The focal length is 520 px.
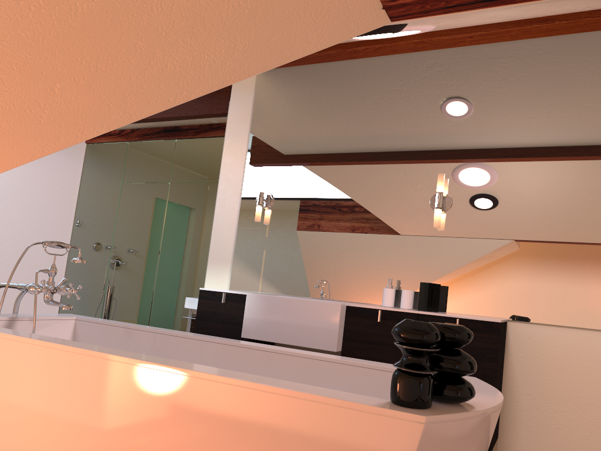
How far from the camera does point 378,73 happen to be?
3.51m

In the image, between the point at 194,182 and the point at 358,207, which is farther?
the point at 194,182

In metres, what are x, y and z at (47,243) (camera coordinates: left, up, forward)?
(1.12, 0.01, 2.31)

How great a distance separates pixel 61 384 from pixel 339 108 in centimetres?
259

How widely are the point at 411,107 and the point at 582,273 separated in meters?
1.43

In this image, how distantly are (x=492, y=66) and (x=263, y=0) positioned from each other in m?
2.55

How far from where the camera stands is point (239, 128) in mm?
3947

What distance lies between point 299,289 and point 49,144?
2.44m

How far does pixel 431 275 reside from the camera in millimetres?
3128

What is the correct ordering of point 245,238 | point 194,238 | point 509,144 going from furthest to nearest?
point 194,238
point 245,238
point 509,144

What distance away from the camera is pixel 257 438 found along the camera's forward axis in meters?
1.35

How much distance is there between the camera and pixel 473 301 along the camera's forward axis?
3.00 meters

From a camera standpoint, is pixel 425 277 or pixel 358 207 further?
pixel 358 207

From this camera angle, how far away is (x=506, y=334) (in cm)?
292

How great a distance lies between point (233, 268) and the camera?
3.75 metres

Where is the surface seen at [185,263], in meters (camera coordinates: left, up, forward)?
(1.16, -0.18, 5.27)

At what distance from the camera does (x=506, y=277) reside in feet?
9.65

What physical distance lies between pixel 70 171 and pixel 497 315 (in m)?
5.02

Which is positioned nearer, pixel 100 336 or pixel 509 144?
pixel 100 336

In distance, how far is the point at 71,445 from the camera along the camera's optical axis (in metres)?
1.63

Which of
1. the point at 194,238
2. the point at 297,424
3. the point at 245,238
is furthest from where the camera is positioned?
the point at 194,238

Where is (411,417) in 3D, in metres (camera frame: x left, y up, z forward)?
(-0.25, -0.39, 1.18)

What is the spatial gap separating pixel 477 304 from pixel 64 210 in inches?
190
